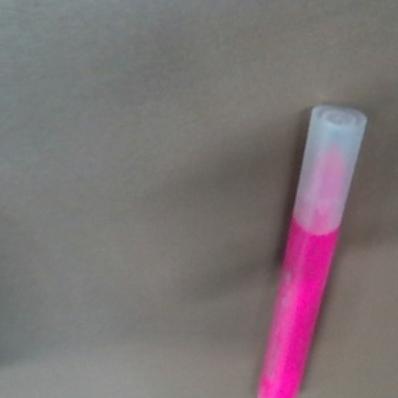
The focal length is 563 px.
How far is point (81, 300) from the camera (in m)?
0.225
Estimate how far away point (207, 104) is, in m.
0.168
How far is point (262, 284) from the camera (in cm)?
20.9
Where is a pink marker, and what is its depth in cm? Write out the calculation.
Position in the image: (303, 282)
Edge pixels: (284, 259), (331, 268)
Size in the image = √((331 − 284)² + (268 − 259)²) = 48 px
Real size ≈ 1.6 cm
Depth = focal length × real size / size in the image = 563 × 1.6 / 48 = 18.8 cm
